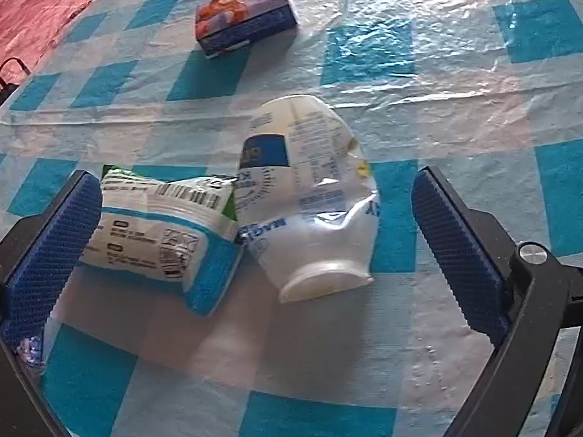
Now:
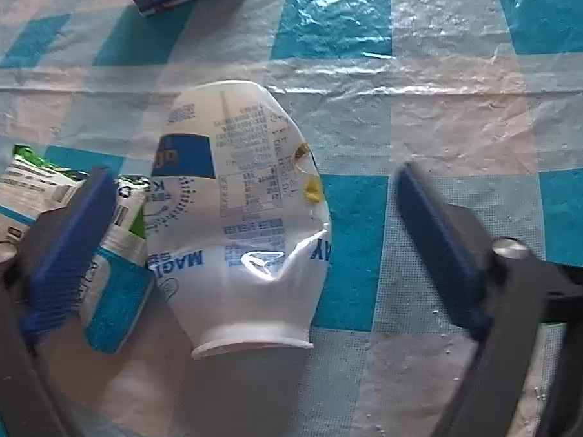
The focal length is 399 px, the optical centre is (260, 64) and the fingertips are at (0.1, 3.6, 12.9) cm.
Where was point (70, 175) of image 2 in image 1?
[162, 181]
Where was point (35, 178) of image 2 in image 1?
[135, 182]
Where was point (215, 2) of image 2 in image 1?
[270, 44]
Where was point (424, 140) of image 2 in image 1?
[443, 131]
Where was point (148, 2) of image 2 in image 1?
[212, 47]
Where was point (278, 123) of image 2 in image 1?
[334, 123]
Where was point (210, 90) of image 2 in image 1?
[281, 102]
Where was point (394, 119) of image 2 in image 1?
[419, 119]
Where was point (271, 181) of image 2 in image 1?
[331, 166]
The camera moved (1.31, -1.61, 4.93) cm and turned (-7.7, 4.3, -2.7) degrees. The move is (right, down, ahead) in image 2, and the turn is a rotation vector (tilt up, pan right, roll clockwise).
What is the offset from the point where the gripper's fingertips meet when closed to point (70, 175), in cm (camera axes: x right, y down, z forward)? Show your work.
In image 1: (162, 181)
Lens distortion: too large to triangulate
Depth ≈ 14.9 cm
Right of the camera ≈ -8.0 cm
Down from the camera ≈ 4.7 cm
Offset = (right, down, depth) − fingertips = (-8.0, 4.7, 14.9) − (0.1, 3.6, 12.9) = (-8.1, 1.1, 2.0) cm
Would closing now pinch that exact spot? no
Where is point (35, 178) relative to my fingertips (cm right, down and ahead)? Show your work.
In image 1: (135, 182)
Lens distortion: too large to triangulate
Depth ≈ 14.2 cm
Right of the camera ≈ -9.4 cm
Down from the camera ≈ 4.8 cm
Offset = (right, down, depth) − fingertips = (-9.4, 4.8, 14.2) − (0.1, 3.6, 12.9) = (-9.5, 1.2, 1.3) cm
Would closing now pinch that exact spot? no
